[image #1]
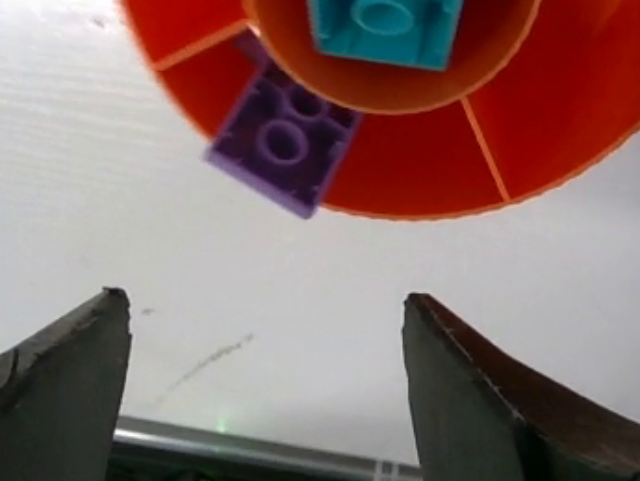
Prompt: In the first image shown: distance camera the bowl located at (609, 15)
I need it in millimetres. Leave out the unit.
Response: 218

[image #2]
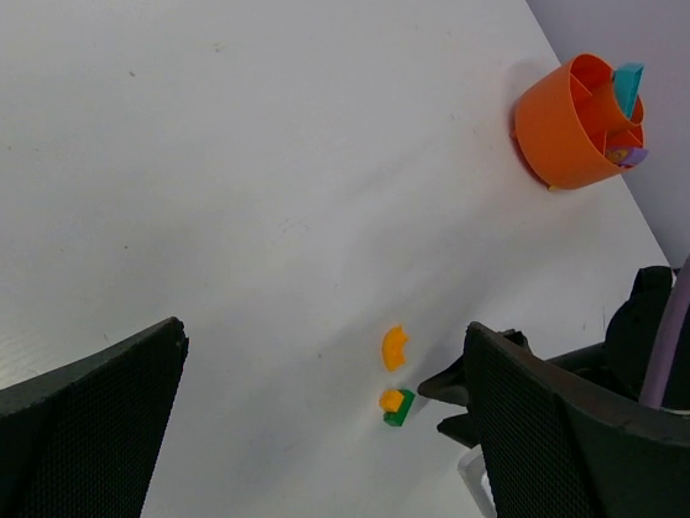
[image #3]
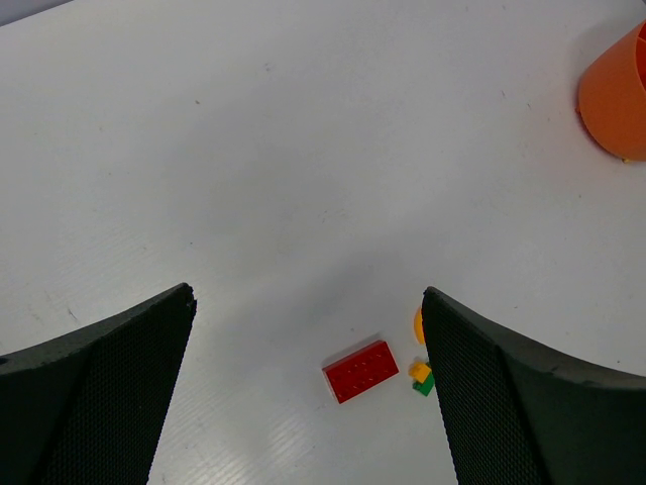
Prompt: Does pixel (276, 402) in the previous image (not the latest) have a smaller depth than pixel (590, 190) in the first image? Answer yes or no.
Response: no

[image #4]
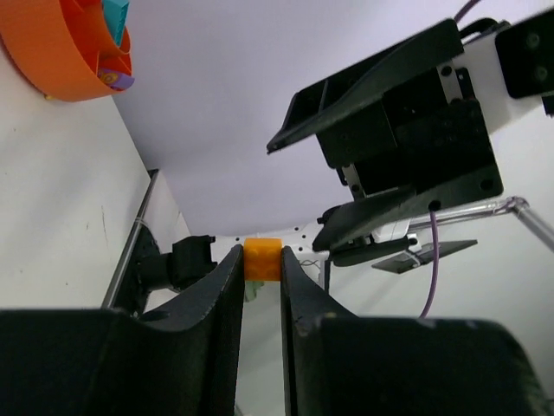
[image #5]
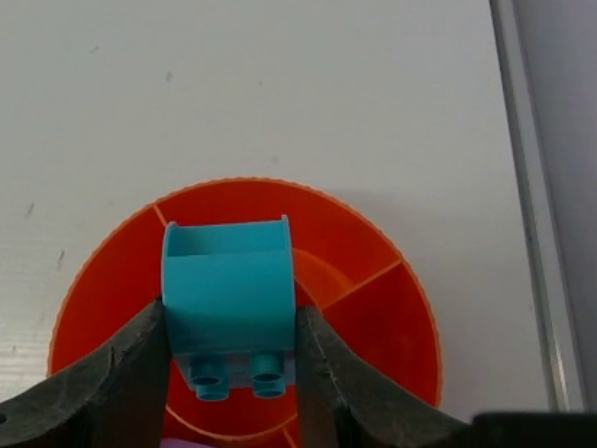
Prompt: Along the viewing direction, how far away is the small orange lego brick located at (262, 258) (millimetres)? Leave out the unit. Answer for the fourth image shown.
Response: 137

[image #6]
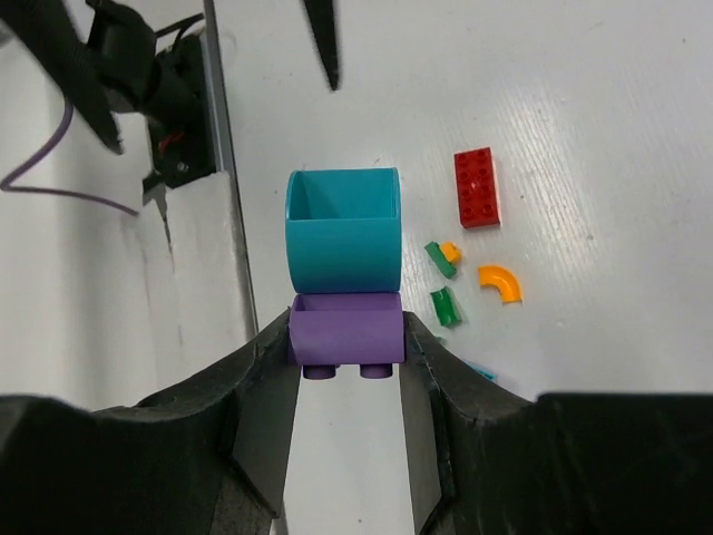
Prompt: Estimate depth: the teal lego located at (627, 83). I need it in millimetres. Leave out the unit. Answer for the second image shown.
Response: 532

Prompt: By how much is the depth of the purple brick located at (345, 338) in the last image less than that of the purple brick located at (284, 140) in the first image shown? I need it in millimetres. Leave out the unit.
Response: 78

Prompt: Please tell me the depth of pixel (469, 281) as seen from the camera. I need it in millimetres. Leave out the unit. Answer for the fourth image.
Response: 1093

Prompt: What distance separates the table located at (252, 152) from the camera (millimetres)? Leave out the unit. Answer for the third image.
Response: 393

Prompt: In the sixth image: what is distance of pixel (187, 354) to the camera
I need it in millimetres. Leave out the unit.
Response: 478

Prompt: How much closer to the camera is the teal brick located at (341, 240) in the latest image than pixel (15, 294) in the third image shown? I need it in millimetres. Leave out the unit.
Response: 212

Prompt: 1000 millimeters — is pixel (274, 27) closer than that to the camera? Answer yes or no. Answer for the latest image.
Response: yes

